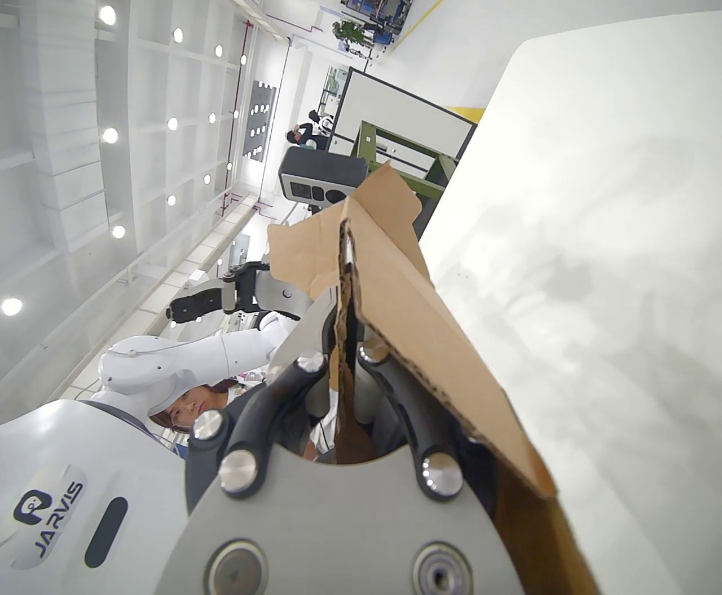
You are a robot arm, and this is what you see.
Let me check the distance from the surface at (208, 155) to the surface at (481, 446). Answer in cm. Approximately 781.7 cm.
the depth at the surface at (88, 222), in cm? Approximately 410.3 cm.
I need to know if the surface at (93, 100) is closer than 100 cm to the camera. No.
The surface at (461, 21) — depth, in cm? Approximately 217.5 cm.
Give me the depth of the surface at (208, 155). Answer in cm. Approximately 633.8 cm.
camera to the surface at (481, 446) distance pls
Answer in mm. Approximately 62 mm.
